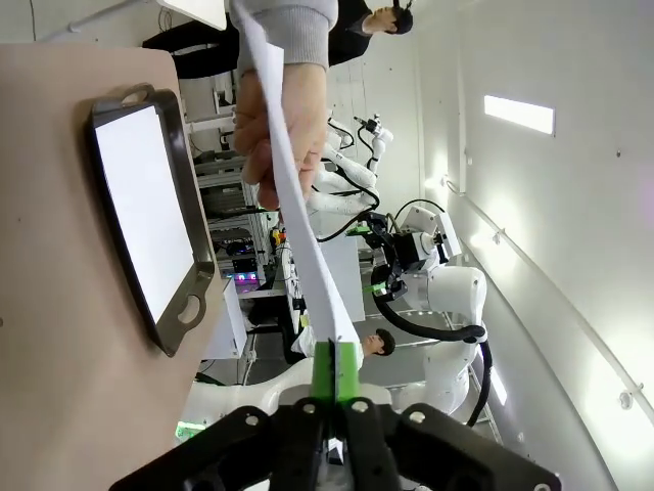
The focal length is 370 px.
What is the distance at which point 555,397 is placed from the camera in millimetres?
2421

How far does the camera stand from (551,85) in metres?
2.09

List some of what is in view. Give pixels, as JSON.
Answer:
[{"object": "sheet", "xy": [302, 217]}]

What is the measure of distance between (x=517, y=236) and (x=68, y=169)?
3.27 m

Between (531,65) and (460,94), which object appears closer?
(531,65)

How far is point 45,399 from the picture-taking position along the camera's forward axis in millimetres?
270

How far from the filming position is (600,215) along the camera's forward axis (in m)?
1.85

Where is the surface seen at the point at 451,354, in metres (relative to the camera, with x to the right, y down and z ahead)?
(0.293, 0.241, 0.797)

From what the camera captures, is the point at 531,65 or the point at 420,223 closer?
the point at 420,223

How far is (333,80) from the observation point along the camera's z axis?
485.3 cm

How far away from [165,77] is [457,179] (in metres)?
3.94

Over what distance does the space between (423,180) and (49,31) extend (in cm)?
482.4

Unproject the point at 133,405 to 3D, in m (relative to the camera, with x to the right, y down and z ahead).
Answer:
(-0.263, 0.214, 0.431)

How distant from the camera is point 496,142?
3.07 m

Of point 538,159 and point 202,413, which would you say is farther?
point 538,159

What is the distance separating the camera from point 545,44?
2.02 metres

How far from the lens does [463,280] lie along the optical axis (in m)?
0.69

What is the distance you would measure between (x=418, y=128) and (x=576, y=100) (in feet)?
10.38
